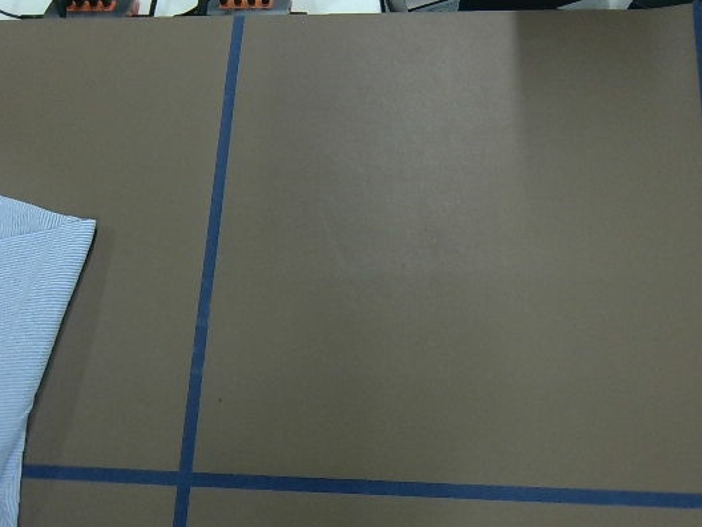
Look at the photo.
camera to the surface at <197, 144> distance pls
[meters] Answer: 0.525
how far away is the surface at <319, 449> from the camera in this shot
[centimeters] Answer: 44.6
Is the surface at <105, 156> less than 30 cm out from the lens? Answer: Nope
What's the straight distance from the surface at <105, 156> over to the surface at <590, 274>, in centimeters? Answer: 41.1
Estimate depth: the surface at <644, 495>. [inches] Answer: 16.7
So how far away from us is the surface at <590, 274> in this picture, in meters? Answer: 0.471
